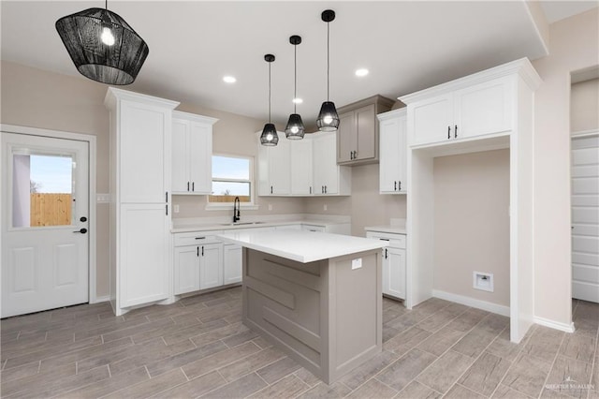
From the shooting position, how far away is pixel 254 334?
2875mm

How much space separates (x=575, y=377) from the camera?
2.14 m

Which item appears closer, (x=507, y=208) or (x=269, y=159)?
(x=507, y=208)

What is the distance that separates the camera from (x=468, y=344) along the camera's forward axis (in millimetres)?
2660

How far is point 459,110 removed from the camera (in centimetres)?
306

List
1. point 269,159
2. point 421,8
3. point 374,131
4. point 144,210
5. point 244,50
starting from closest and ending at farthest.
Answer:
point 421,8 → point 244,50 → point 144,210 → point 374,131 → point 269,159

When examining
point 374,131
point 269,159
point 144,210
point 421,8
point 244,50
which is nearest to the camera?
point 421,8

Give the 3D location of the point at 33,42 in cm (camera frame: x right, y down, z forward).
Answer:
(-265, -156, 287)

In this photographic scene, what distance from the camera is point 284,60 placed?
3.21 metres

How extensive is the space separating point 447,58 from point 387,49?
0.71m

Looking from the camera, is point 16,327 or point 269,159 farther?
point 269,159

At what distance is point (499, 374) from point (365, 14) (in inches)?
120

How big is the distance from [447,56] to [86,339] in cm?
463

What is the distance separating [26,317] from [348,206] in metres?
4.60

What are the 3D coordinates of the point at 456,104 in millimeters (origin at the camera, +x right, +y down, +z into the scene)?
(1671, -1013, 3082)

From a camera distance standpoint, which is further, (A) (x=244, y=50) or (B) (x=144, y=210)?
(B) (x=144, y=210)

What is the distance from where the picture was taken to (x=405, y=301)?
11.8 ft

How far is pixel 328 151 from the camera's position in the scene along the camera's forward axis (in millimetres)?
5121

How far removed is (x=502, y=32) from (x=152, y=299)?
470 centimetres

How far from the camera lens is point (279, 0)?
225 centimetres

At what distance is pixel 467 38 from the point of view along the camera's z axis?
9.01 feet

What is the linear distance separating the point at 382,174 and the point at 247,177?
7.91 ft

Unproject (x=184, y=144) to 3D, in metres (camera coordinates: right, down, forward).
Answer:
(-1.65, -0.79, 4.15)
